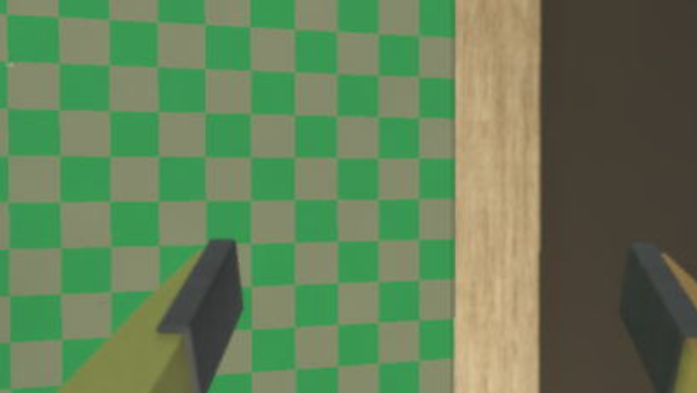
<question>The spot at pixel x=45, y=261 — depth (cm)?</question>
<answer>18.1 cm.</answer>
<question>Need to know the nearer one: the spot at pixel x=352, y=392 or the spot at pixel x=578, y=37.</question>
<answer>The spot at pixel x=352, y=392.</answer>
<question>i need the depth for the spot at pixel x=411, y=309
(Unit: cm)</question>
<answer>19.5 cm.</answer>
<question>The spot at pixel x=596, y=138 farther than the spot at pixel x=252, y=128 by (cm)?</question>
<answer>62.2 cm.</answer>
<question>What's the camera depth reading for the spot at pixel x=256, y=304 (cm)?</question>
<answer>18.9 cm.</answer>
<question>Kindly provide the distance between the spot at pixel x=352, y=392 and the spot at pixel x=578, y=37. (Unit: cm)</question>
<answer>77.2 cm.</answer>
